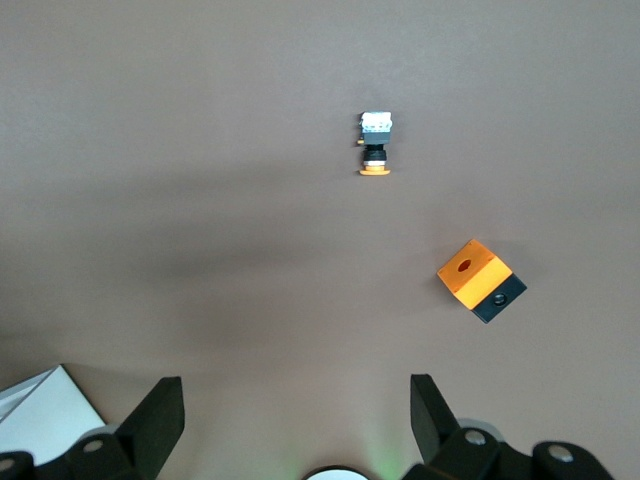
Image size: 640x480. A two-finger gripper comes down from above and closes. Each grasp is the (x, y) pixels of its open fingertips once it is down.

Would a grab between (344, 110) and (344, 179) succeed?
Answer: No

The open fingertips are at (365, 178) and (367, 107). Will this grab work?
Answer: Yes

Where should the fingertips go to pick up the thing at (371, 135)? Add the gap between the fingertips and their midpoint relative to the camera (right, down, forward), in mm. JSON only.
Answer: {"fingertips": [[349, 142], [393, 143]], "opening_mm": 56, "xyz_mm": [63, -126, 494]}

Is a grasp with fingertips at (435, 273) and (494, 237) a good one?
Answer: No

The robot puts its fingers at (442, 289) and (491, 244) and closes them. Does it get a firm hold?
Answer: Yes

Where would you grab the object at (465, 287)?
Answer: [[451, 299], [507, 258]]

